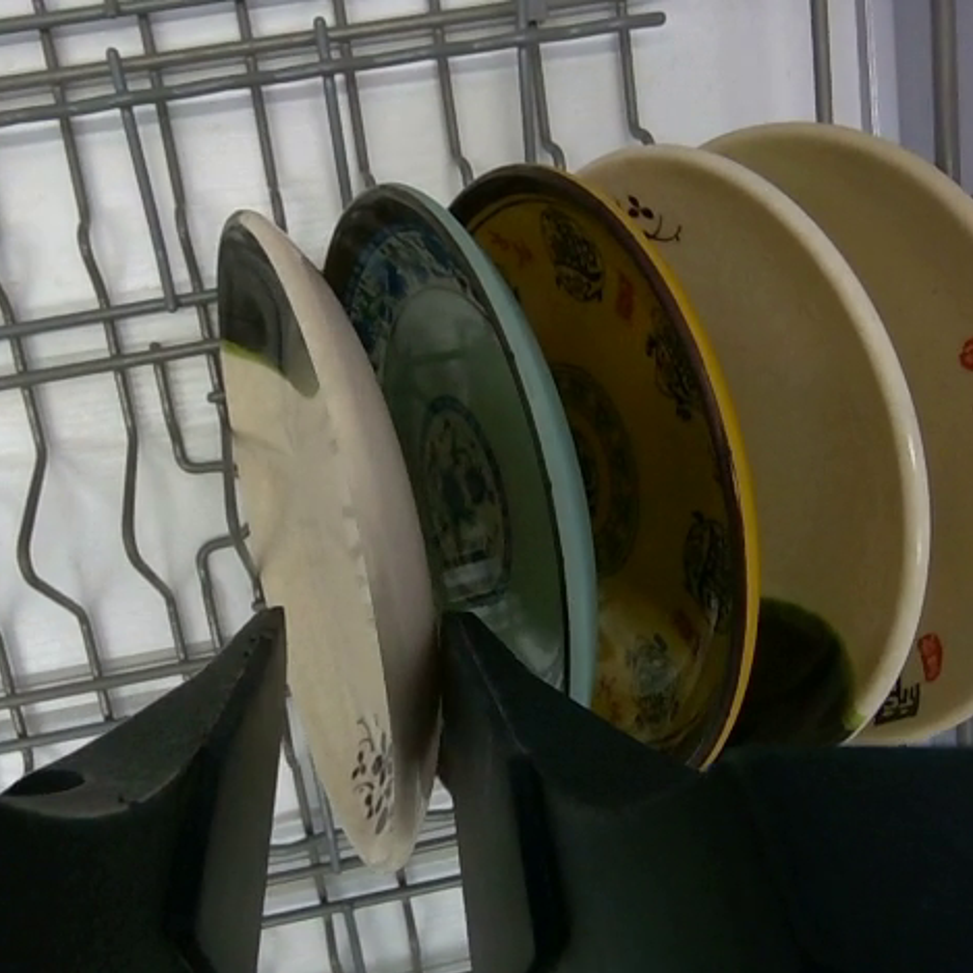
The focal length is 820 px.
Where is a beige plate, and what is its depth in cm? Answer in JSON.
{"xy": [818, 384], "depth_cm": 15.0}
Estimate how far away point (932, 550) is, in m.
0.17
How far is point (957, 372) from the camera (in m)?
0.16
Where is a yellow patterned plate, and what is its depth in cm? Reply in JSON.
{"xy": [637, 378], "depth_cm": 17.2}
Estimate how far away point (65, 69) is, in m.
0.24
